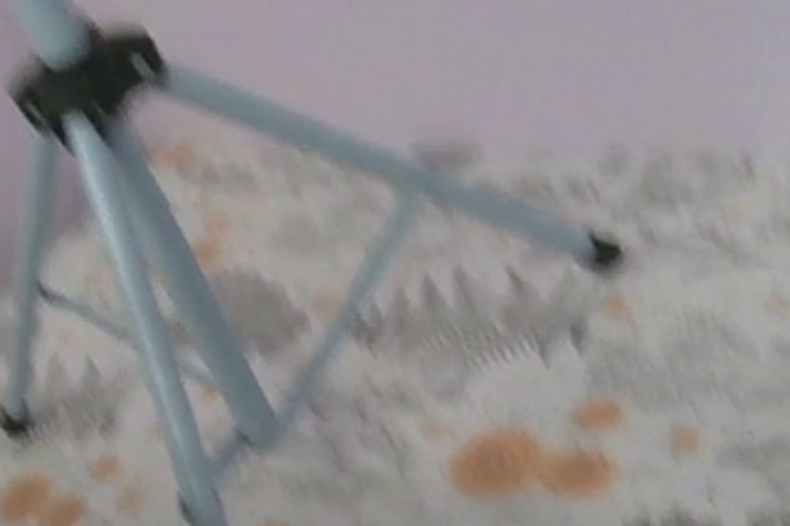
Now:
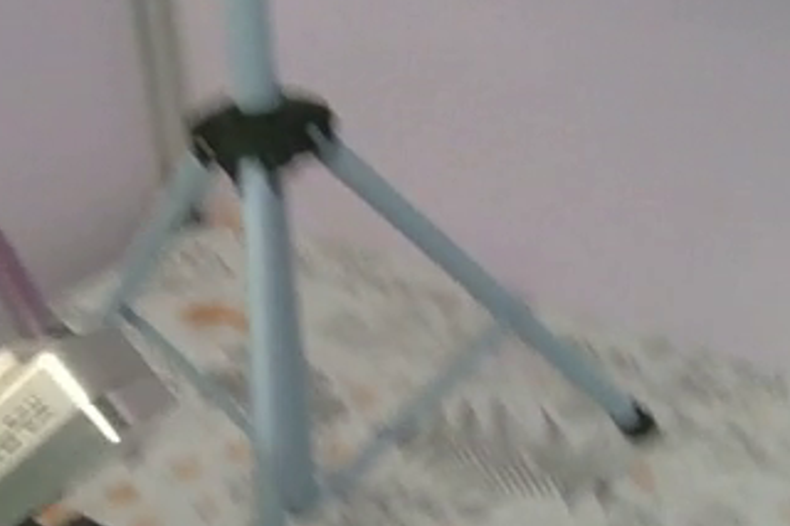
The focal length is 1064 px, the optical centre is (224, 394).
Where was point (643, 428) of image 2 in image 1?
[606, 256]
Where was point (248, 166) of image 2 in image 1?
[72, 122]
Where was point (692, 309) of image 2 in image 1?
[637, 115]
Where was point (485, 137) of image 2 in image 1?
out of view
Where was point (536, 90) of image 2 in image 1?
out of view
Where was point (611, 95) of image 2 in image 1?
out of view
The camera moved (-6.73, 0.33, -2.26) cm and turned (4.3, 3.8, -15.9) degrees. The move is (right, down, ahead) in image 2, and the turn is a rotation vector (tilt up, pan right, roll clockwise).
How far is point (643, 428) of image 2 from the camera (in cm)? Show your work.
Same point in image 1: (606, 256)
Lens distortion: small
Without the rotation = (606, 256) rotated by (-4.3, -3.8, 15.9) degrees = (539, 435)
Shift in x = 539 - 643 = -104 px
Pixels from centre = 539 - 224 = 315 px
Depth = (focal length * move right - pixels from centre * move ahead) / shift = (1064 * (-6.73) - 315 * (-2.26)) / (-104) = (-7160.72 - (-711.9)) / (-104) = -6448.82 / (-104) = 62.0 cm
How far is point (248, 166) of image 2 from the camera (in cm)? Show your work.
Same point in image 1: (72, 122)
Lens distortion: small
Without the rotation = (72, 122) rotated by (-4.3, -3.8, 15.9) degrees = (73, 162)
Shift in x = 73 - 248 = -175 px
Pixels from centre = 73 - 224 = -151 px
Depth = (focal length * move right - pixels from centre * move ahead) / shift = (1064 * (-6.73) - (-151) * (-2.26)) / (-175) = (-7160.72 - 341.26) / (-175) = -7501.98 / (-175) = 42.9 cm
